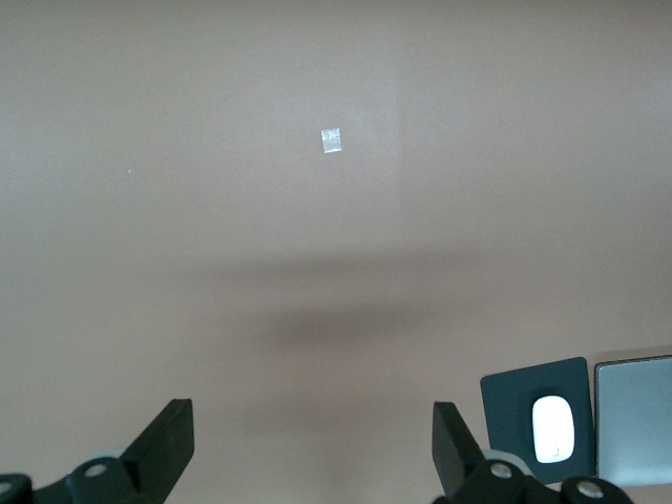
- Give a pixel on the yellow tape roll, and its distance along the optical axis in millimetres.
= can't see any yellow tape roll
- Give me the depth of the mouse at pixel x=553, y=428. (Unit: millimetres) Just the number.
= 611
